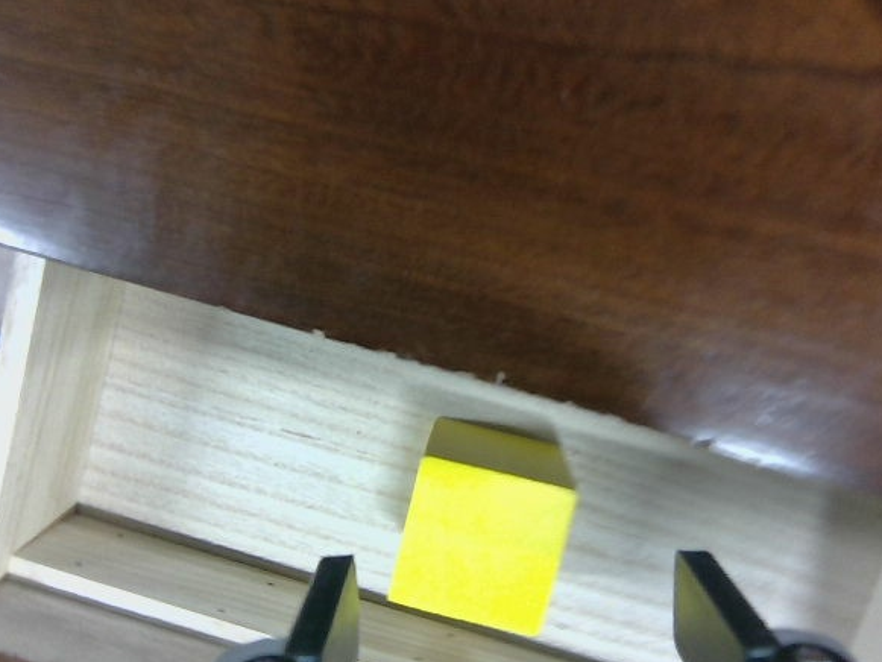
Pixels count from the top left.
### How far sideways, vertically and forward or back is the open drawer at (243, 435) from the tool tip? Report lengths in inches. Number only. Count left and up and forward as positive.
(3.7, 0.3, 4.3)

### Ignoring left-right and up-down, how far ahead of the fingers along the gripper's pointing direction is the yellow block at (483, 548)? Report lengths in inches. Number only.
2.2

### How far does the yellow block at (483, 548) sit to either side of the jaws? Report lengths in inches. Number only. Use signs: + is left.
0.2

